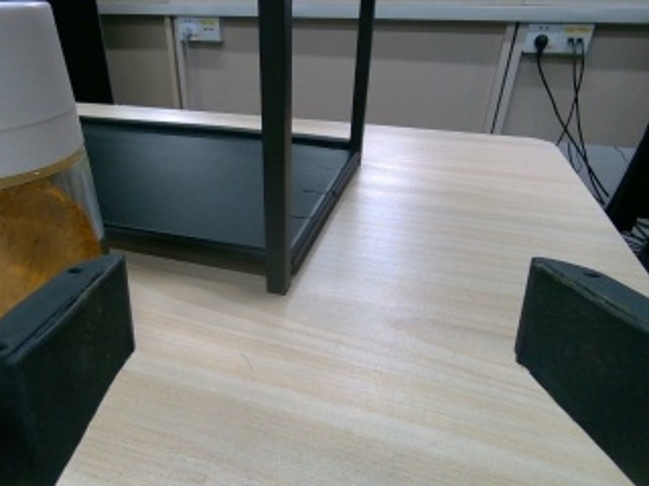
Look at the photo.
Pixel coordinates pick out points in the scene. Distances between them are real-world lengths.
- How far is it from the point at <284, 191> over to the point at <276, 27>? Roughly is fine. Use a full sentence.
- The distance of the point at <284, 191> from the point at <276, 27> is about 8 centimeters.
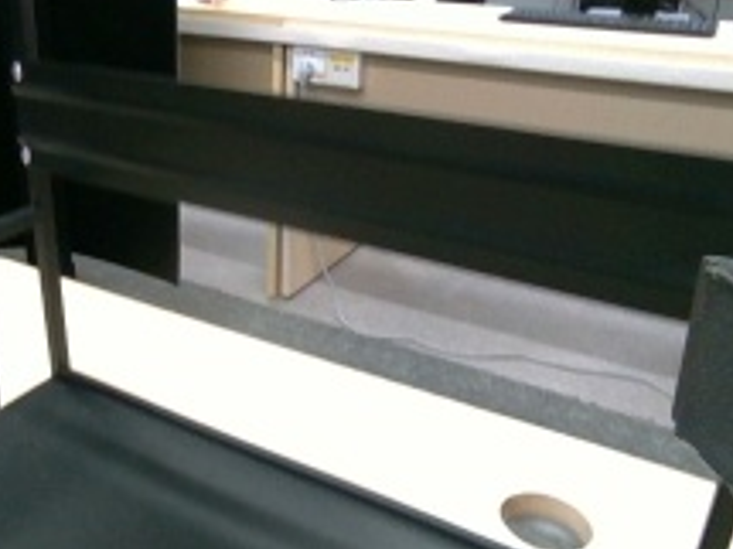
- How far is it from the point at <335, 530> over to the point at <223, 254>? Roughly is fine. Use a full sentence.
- The distance of the point at <335, 530> from the point at <223, 254> is about 179 centimeters.
